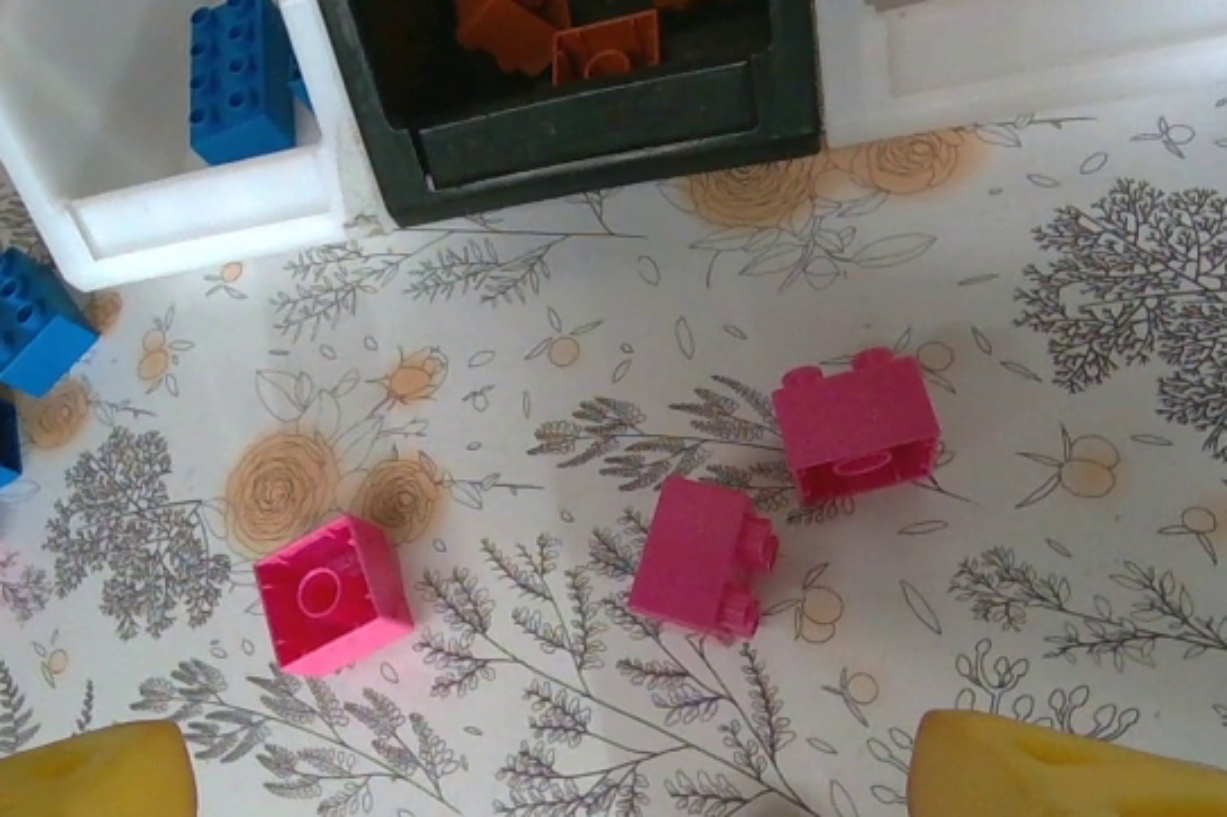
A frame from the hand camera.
> If the image were rotated by four quarter turns, would the pink brick at (336, 605) sit on the right or left?
left
> If the robot collected items in top-down order as shown in the photo, which of the pink brick at (336, 605) or the orange-brown lego at (512, 5) would be collected later?
the pink brick
